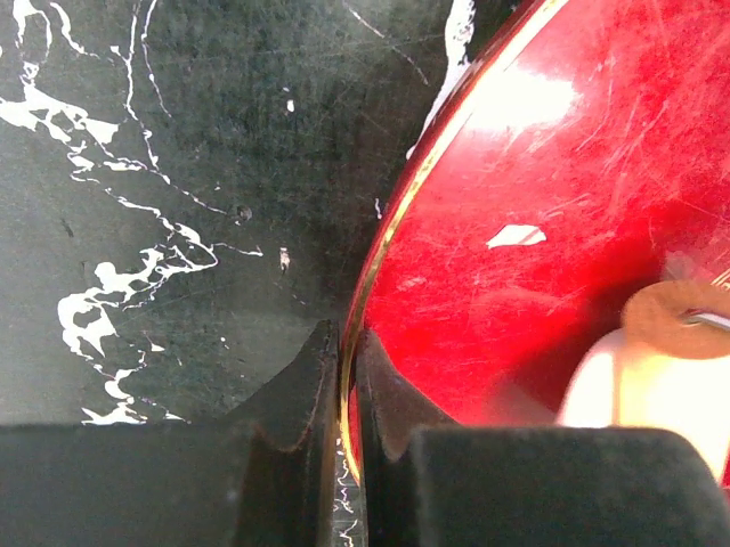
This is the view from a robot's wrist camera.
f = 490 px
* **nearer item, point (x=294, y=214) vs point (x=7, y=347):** point (x=294, y=214)
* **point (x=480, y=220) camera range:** 130 mm
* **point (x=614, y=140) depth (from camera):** 122 mm
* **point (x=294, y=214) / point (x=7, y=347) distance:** 106 mm
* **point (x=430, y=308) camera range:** 146 mm
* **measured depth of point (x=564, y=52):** 107 mm
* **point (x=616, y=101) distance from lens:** 116 mm
